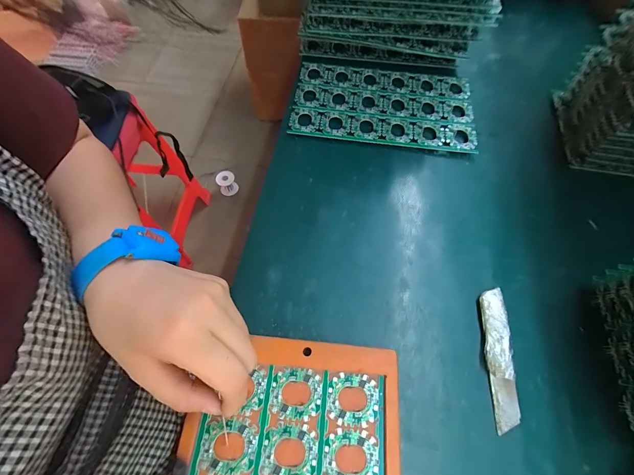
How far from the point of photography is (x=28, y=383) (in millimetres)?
153

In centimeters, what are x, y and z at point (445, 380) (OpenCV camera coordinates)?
(9.7, 10.8, 23.3)

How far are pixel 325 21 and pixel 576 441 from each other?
0.450m

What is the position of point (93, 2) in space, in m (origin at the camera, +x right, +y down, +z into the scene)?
(-1.066, -1.122, 1.462)

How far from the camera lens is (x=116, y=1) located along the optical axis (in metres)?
1.460

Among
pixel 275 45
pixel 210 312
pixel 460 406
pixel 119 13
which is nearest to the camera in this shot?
pixel 210 312

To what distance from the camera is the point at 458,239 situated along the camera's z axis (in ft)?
0.948

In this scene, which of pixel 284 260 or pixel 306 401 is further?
pixel 284 260

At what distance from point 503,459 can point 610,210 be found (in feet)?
0.852

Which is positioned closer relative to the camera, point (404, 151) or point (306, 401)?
point (306, 401)

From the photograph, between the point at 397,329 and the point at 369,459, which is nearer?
the point at 369,459

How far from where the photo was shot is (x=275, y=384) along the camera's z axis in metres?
0.217

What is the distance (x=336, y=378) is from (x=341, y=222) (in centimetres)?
13.6

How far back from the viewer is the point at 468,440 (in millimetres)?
212

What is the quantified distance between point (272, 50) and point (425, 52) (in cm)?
101.0

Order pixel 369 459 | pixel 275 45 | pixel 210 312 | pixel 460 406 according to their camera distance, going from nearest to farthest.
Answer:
pixel 210 312
pixel 369 459
pixel 460 406
pixel 275 45

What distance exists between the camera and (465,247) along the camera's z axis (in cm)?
28.5

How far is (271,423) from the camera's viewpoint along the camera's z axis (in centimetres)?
20.5

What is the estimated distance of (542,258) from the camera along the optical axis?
0.277 metres

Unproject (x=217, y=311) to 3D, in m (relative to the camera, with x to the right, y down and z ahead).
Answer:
(-0.058, 0.043, 0.178)

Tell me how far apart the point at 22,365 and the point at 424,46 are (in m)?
0.458

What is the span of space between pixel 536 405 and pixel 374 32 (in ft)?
1.296

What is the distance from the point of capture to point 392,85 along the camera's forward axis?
0.370 meters
